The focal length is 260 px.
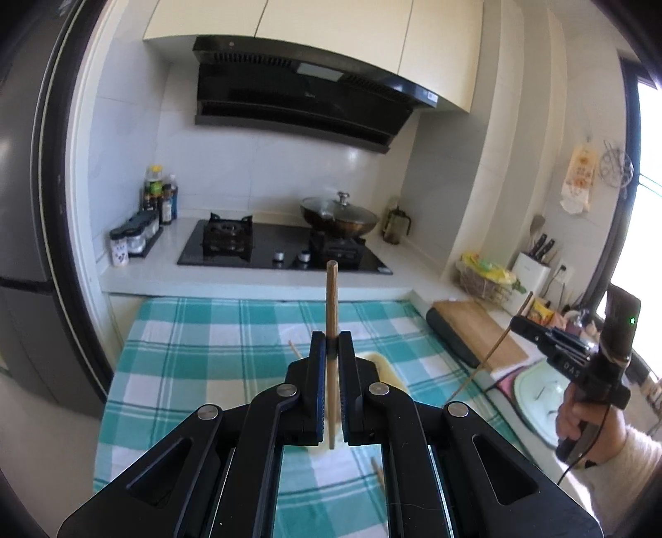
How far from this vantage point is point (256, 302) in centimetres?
70.1

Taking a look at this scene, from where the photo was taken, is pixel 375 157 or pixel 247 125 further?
pixel 375 157

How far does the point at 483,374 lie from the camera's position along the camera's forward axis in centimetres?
53.3

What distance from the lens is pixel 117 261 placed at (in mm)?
560

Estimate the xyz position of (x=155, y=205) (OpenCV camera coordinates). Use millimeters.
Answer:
(-696, -277, 830)

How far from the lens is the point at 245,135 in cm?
95.6

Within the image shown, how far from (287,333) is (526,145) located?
1150 millimetres

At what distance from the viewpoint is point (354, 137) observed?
1.010m

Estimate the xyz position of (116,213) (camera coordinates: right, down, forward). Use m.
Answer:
(-0.685, -0.194, 0.595)

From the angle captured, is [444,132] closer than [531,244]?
No

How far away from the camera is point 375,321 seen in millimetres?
744

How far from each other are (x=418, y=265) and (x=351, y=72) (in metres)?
0.818

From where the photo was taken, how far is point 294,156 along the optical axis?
1.071 metres

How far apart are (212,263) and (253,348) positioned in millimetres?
320

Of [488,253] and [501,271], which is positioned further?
[488,253]

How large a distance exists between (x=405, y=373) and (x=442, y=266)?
1.958 ft

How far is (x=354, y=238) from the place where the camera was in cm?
100.9

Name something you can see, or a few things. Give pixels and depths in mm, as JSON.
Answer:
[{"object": "bench", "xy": [186, 352], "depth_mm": 483}, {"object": "chopstick", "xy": [331, 298], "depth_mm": 146}]
